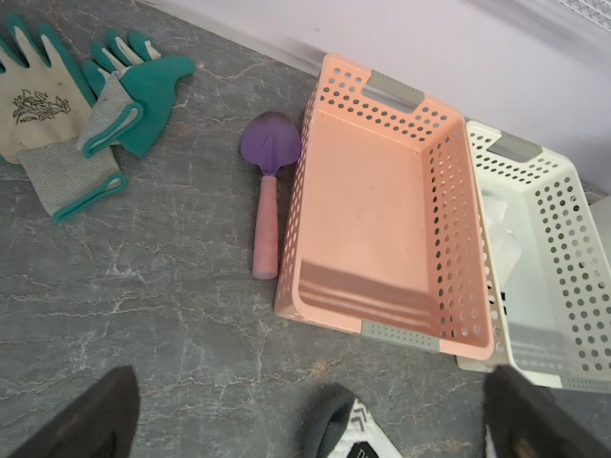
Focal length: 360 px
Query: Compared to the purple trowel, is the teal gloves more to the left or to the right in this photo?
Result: left
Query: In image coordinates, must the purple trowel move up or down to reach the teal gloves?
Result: up
